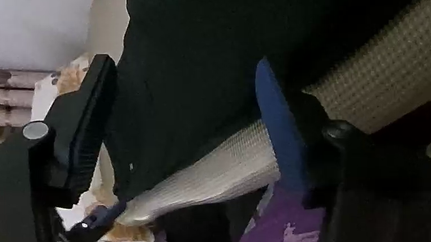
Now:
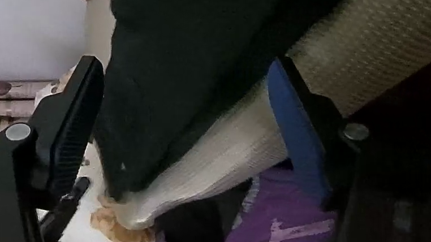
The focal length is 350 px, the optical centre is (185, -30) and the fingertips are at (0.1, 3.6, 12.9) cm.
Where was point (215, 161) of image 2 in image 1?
[233, 168]
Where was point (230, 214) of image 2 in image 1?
[240, 218]
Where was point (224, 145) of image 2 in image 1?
[246, 154]
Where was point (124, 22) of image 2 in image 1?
[137, 23]
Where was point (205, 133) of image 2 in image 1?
[225, 140]
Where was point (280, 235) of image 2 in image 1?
[293, 240]
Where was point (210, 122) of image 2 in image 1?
[231, 131]
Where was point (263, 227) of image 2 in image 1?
[276, 231]
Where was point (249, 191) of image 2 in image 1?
[263, 196]
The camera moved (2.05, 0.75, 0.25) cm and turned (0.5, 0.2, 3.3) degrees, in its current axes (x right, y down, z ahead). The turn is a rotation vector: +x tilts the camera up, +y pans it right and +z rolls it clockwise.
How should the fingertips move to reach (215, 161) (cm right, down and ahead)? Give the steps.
Same point in image 1: (233, 168)
Lens distortion: too large to triangulate
Depth by eye: about 19.8 cm
Right of the camera: about 1.9 cm
Down from the camera: about 12.2 cm
Offset = (right, down, depth) - fingertips = (1.9, 12.2, 19.8) - (0.1, 3.6, 12.9) = (1.8, 8.6, 6.9) cm
Is that point where the fingertips would close? no
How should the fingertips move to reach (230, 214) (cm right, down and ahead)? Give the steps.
Same point in image 1: (240, 218)
Lens distortion: too large to triangulate
Depth by eye: about 22.0 cm
Right of the camera: about 3.5 cm
Down from the camera: about 18.9 cm
Offset = (right, down, depth) - fingertips = (3.5, 18.9, 22.0) - (0.1, 3.6, 12.9) = (3.4, 15.3, 9.1) cm
Is that point where the fingertips would close? no
